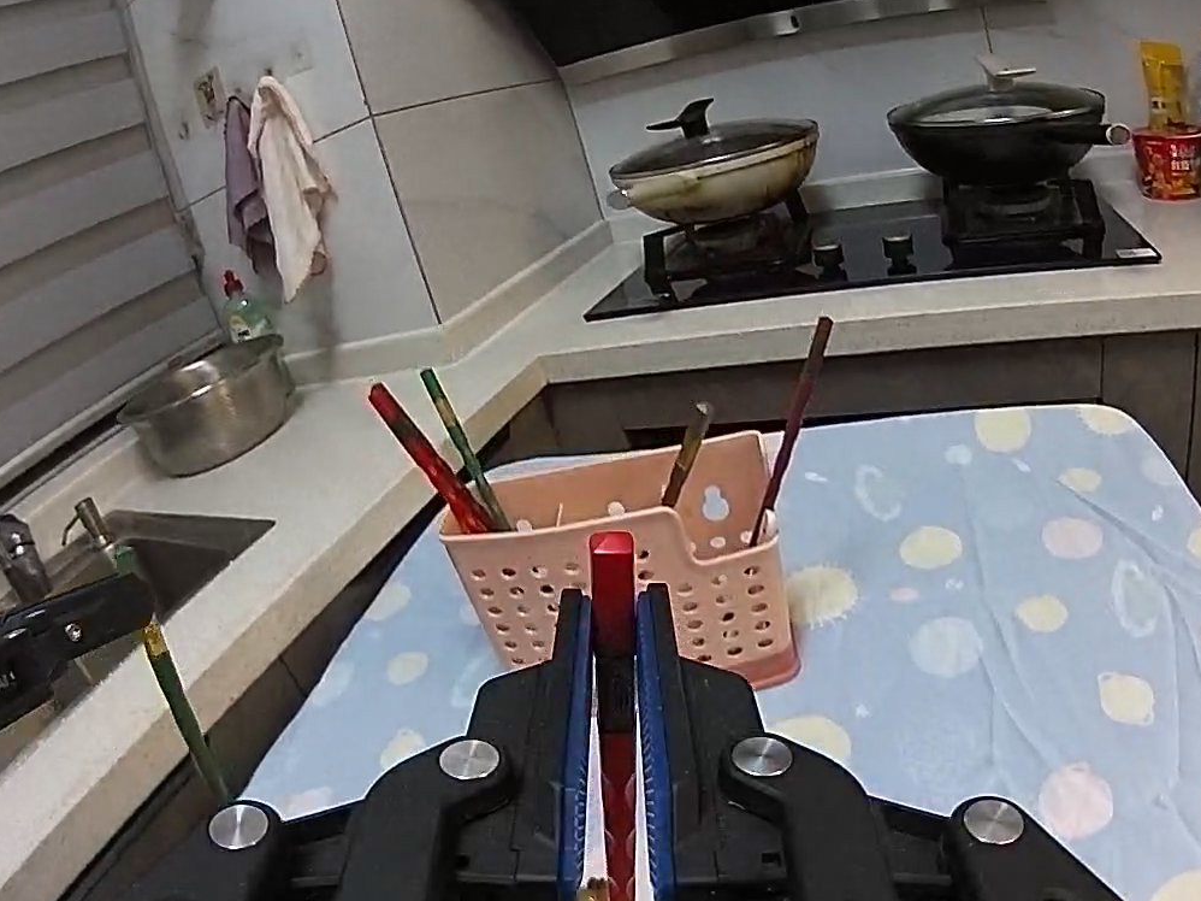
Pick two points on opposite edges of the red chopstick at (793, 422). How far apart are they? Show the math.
Real size ~ 13.2 cm
Endpoints: (755, 543), (828, 317)
Size in the image = sqrt((828 - 755)**2 + (543 - 317)**2) = 237 px
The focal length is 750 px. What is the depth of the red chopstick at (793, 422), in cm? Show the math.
Depth = focal length * real size / size in the image = 750 * 13.2 / 237 = 41.8 cm
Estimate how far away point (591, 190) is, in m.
1.432
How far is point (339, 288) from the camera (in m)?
1.036
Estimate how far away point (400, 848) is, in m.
0.060
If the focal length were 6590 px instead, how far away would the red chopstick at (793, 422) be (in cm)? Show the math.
Depth = focal length * real size / size in the image = 6590 * 13.2 / 237 = 367.0 cm
